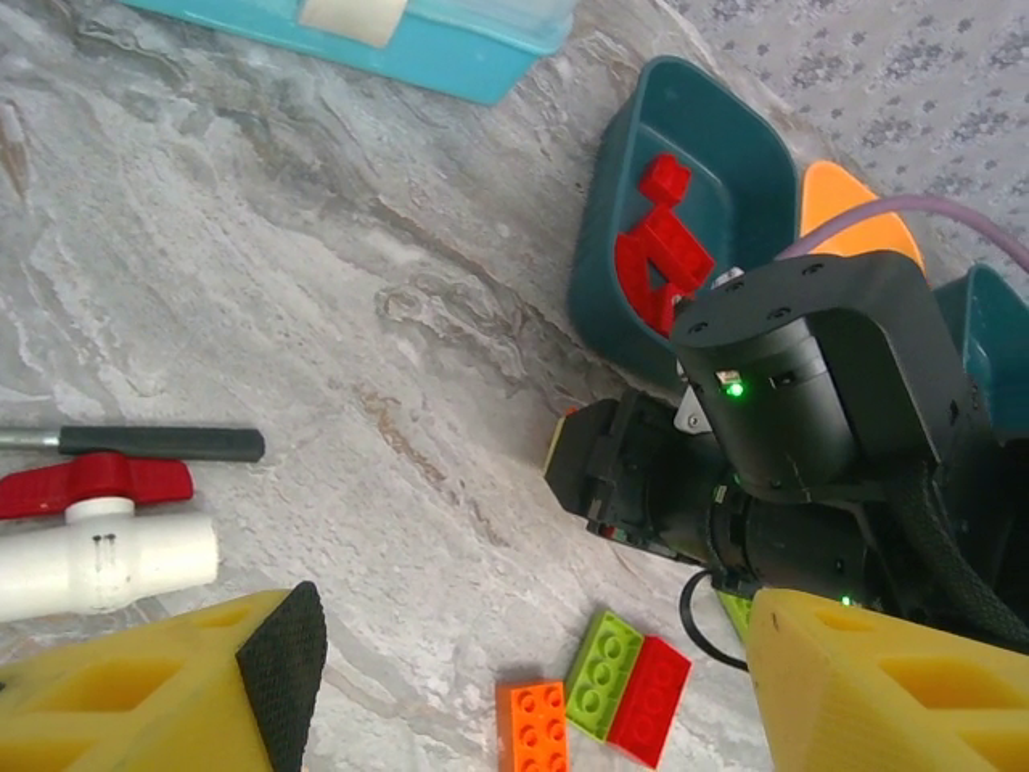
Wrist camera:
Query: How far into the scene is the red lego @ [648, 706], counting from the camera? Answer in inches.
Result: Approximately 14.1 inches
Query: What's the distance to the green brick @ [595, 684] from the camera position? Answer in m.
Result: Approximately 0.354 metres
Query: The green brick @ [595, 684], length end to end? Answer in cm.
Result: Approximately 6.3 centimetres
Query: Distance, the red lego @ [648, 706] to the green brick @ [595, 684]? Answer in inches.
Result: Approximately 1.4 inches
